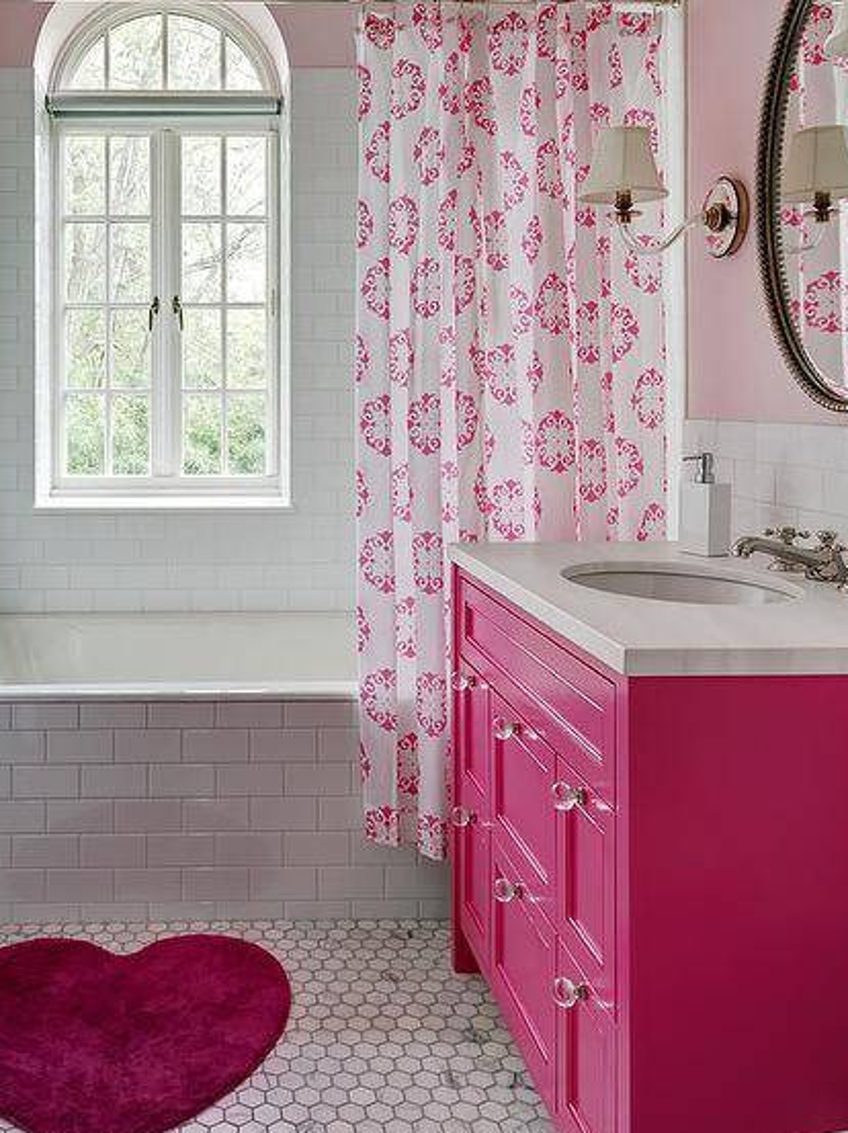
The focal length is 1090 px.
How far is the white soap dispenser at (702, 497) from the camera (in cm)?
203.9
